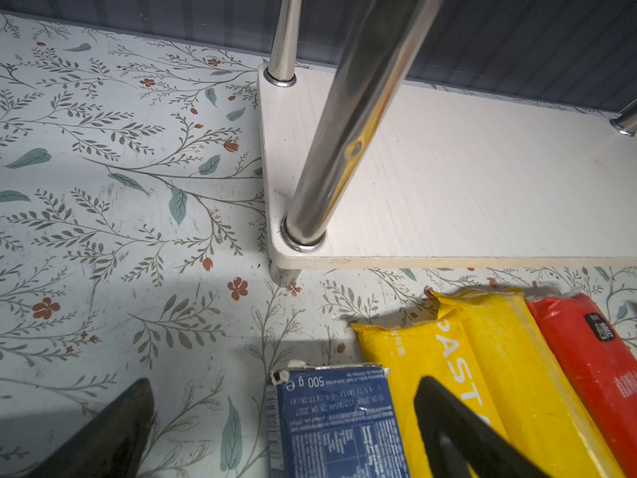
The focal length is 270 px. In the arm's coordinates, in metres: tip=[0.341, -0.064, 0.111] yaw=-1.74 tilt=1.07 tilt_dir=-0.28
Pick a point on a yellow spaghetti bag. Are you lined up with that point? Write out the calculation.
Yellow spaghetti bag: pixel (553, 432)
Where the gripper would land if lowered vertically: (255, 408)
Offset right in the image ≈ 0.196 m
Offset up in the image ≈ -0.013 m
Image right, in the arm's axes = (cos(yaw), sin(yaw)) = (cos(-1.74), sin(-1.74)) = (-0.168, -0.986)
Image up, in the arm's axes = (-sin(yaw), cos(yaw)) = (0.986, -0.168)
Move = offset right × image right + offset up × image up = 0.196 × (-0.168, -0.986) + (-0.013) × (0.986, -0.168) = (-0.046, -0.191) m
Target = tip + move = (0.341, -0.064) + (-0.046, -0.191) = (0.295, -0.255) m
Length of the move = √((-0.046)² + (-0.191)²) = 0.196 m
Lined up (within 0.02 m)? 0.196 ≥ 0.02, so no
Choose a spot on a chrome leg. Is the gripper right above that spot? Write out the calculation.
Chrome leg: pixel (385, 42)
Where the gripper would land if lowered vertically: (255, 408)
Offset right in the image ≈ 0.016 m
Offset up in the image ≈ 0.075 m
Image right, in the arm's axes = (cos(yaw), sin(yaw)) = (cos(-1.74), sin(-1.74)) = (-0.168, -0.986)
Image up, in the arm's axes = (-sin(yaw), cos(yaw)) = (0.986, -0.168)
Move = offset right × image right + offset up × image up = 0.016 × (-0.168, -0.986) + 0.075 × (0.986, -0.168) = (0.071, -0.028) m
Target = tip + move = (0.341, -0.064) + (0.071, -0.028) = (0.412, -0.092) m
Length of the move = √(0.071² + (-0.028)²) = 0.076 m
Lined up (within 0.02 m)? 0.076 ≥ 0.02, so no
